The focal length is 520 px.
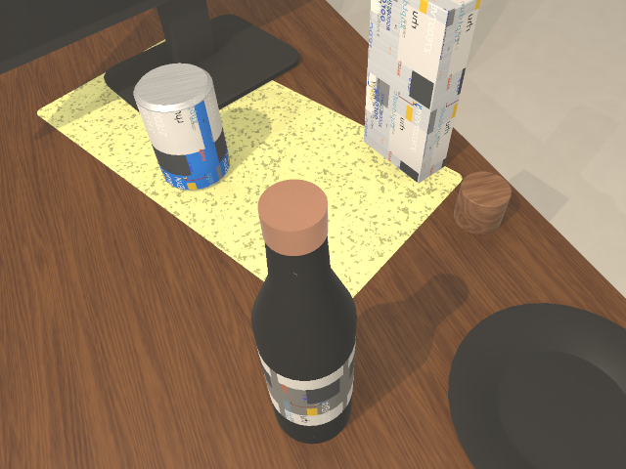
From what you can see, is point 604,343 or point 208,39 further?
point 208,39

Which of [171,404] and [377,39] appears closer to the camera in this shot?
[171,404]

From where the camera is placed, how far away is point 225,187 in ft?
1.806

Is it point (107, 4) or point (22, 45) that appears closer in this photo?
point (22, 45)

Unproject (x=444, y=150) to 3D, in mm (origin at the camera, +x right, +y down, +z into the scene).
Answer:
(136, -86, 534)

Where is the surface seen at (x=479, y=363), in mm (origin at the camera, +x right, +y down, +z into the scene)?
(130, 101, 404)

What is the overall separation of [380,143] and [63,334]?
362 millimetres

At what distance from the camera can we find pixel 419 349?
42.6cm

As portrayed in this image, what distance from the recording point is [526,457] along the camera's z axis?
367mm

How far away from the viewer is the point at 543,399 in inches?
15.45

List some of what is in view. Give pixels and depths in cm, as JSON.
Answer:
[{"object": "can", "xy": [184, 125], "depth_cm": 47.9}, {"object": "monitor", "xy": [185, 31], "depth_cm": 64.1}, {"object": "cylinder", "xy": [481, 202], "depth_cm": 46.9}, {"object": "bottle", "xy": [303, 316], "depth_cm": 25.7}]

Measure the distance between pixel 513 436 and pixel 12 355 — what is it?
1.333 ft

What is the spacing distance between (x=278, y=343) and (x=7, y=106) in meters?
0.577

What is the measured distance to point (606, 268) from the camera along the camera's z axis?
1.264 metres

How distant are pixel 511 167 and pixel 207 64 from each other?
1081 mm

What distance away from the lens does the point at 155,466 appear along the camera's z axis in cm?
37.6

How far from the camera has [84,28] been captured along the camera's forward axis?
544 millimetres

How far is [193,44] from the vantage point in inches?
25.97
